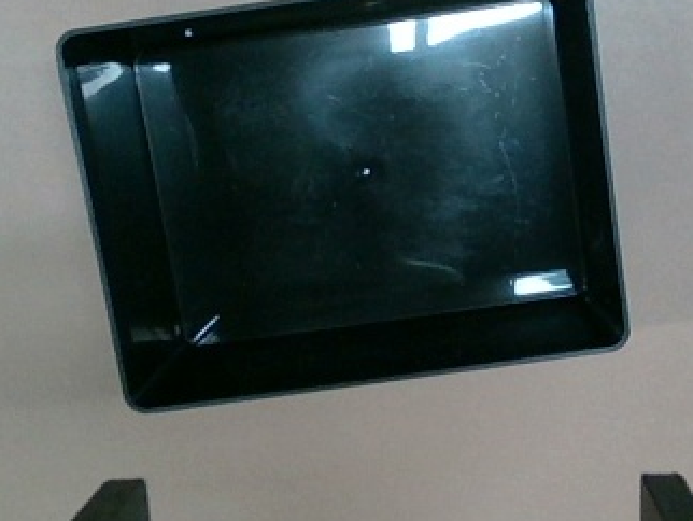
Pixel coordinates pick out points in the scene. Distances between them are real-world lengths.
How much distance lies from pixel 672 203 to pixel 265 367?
0.312 m

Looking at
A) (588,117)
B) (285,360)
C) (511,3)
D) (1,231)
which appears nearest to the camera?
(588,117)

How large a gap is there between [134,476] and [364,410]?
7.28 inches

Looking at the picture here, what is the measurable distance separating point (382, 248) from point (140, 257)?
168 millimetres

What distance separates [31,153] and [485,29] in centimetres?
34.2

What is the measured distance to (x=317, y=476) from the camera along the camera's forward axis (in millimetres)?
659

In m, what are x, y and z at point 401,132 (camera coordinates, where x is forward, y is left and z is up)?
(0.594, -0.040, 0.092)

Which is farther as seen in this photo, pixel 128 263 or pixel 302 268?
pixel 302 268

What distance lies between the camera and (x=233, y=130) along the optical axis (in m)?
0.610

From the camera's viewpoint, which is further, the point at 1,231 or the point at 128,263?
the point at 1,231

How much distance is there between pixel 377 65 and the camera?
58.5 cm

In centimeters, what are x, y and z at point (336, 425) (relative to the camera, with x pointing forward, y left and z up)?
(64.9, 0.5, -12.3)

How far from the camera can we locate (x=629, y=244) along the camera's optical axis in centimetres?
59.1

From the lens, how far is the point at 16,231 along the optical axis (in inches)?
25.48

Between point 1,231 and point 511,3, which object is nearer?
point 511,3

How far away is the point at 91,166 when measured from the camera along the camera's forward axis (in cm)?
54.2

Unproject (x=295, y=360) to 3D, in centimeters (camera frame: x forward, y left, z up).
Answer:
(59.8, 3.3, -6.9)

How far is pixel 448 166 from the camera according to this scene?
595 millimetres

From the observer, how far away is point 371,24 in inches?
22.68

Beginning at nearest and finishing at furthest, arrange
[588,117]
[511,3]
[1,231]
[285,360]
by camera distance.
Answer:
1. [588,117]
2. [511,3]
3. [285,360]
4. [1,231]

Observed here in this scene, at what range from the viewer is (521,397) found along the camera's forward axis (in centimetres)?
62.7

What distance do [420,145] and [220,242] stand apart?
0.164 m

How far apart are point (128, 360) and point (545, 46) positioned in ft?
1.154
